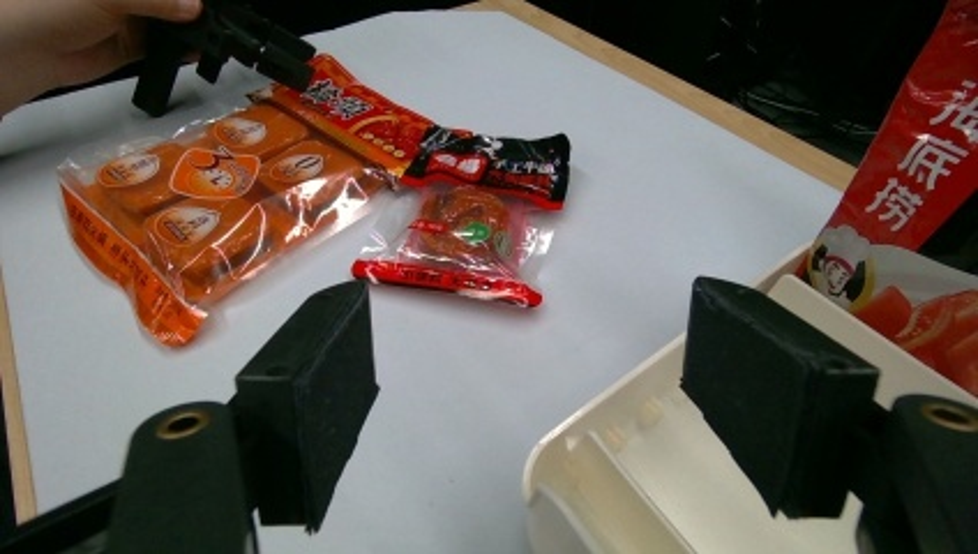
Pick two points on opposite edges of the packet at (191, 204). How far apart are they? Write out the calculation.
Actual span ≈ 17.2 cm
Opposite edges: (99, 272), (304, 122)
Apparent span = √((304 - 99)² + (272 - 122)²) = 254 px
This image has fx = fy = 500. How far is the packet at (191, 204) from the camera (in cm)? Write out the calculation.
Depth = focal length · actual span / apparent span = 500 · 17.2 / 254 = 33.9 cm
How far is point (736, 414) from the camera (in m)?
0.08
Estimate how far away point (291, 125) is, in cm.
38.8
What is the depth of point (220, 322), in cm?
28.5
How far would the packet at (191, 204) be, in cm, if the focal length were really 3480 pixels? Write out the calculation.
Depth = focal length · actual span / apparent span = 3480 · 17.2 / 254 = 235.7 cm
